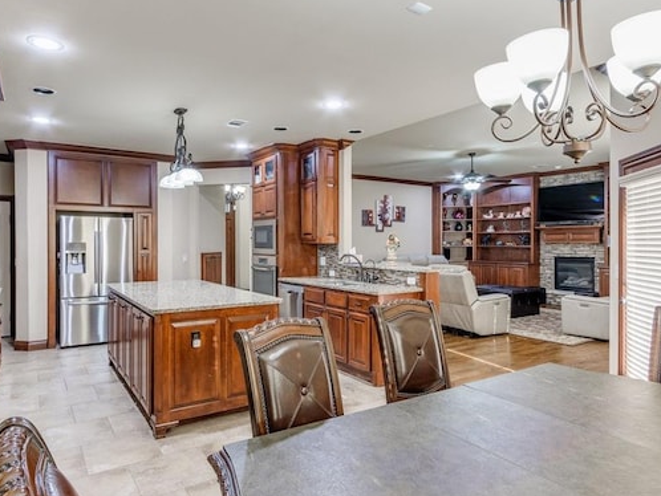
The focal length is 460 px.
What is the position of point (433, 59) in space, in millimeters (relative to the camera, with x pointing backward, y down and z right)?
(-3075, -1287, 702)

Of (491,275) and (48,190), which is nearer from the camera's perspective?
(48,190)

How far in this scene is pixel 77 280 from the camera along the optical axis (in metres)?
6.19

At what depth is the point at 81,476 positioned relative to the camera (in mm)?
2824

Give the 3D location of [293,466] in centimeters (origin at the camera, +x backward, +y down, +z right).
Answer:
(-133, 61, -10)

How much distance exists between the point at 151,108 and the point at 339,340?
112 inches

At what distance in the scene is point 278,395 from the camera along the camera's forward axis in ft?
5.77

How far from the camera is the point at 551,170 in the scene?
29.6ft

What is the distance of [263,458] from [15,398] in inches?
150

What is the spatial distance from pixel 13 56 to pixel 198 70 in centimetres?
115

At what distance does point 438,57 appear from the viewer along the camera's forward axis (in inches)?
120

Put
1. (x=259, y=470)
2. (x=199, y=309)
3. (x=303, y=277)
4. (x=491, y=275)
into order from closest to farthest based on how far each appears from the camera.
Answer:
(x=259, y=470) < (x=199, y=309) < (x=303, y=277) < (x=491, y=275)

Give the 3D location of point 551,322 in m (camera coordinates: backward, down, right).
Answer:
(-7.47, 1.24, 3.67)

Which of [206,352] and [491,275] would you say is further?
[491,275]

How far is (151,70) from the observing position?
342 centimetres

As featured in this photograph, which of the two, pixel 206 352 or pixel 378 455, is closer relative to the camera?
pixel 378 455

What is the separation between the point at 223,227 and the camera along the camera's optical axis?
8.45 m

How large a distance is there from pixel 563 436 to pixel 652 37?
133 centimetres

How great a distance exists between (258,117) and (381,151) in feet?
10.1

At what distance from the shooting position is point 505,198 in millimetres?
10141

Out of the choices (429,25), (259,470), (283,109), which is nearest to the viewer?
(259,470)

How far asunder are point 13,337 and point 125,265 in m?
1.69

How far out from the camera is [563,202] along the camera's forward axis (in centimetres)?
887
